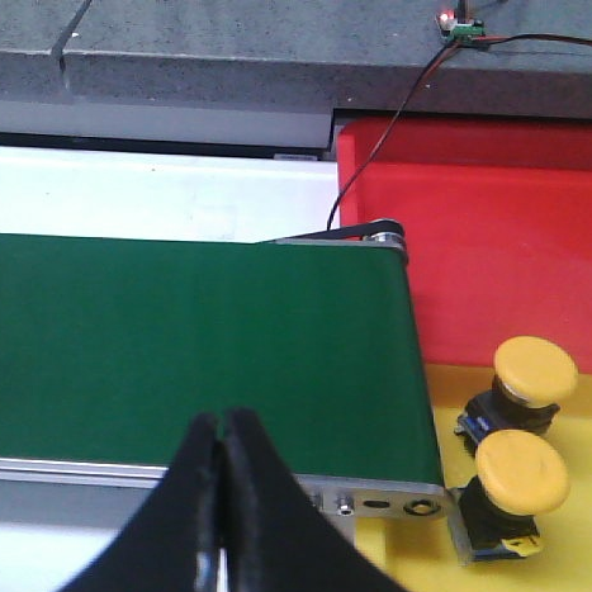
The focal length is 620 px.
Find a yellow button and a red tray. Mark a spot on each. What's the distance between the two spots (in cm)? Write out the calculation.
Yellow button: pixel (521, 472), depth: about 26.5 cm
Red tray: pixel (512, 208), depth: about 49.6 cm
Offset across the image: about 17.5 cm
Depth offset = 49.6 - 26.5 = 23.1 cm
Straight-line distance = sqrt(offset across the image^2 + depth offset^2) = sqrt(17.5^2 + 23.1^2) = 29.0 cm
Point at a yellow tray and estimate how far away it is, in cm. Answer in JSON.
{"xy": [581, 569], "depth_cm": 30.9}
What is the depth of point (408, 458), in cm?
28.0
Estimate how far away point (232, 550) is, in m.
0.09
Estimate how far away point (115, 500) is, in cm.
34.0
